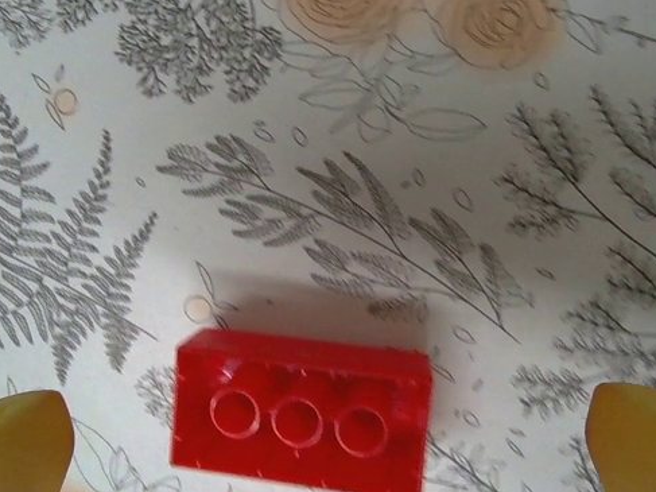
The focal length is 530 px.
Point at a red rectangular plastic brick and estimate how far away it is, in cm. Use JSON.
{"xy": [284, 409], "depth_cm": 13.2}
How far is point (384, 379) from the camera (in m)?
0.128
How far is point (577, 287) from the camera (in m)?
0.139
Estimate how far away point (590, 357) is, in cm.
14.0
